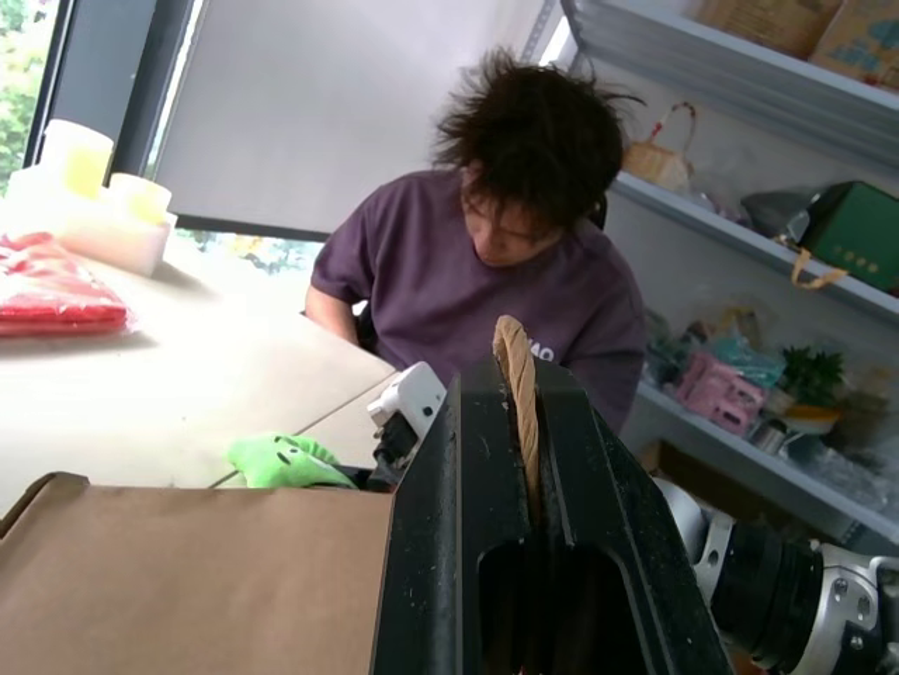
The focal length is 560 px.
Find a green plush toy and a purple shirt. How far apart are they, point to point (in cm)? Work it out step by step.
Green plush toy: pixel (270, 460), depth ≈ 35.7 cm
Purple shirt: pixel (401, 256), depth ≈ 92.7 cm
Gap across the image ≈ 21.9 cm
Depth gap = 92.7 - 35.7 = 57.0 cm
Distance = √(gap across the image² + depth gap²) = √(21.9² + 57.0²) = 61.1 cm
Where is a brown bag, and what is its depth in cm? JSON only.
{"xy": [127, 580], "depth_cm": 24.2}
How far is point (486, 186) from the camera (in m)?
0.701
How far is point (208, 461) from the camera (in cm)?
38.9
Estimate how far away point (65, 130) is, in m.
0.555
